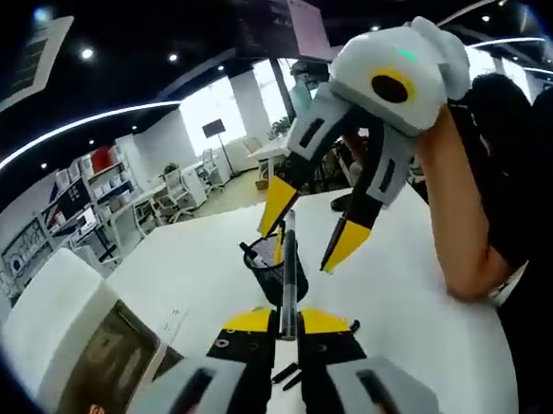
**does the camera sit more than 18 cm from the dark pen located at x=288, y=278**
No

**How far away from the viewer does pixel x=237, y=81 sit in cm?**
390.4 cm

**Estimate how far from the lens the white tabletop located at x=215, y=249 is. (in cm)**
56.0 cm

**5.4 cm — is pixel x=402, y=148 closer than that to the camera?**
No

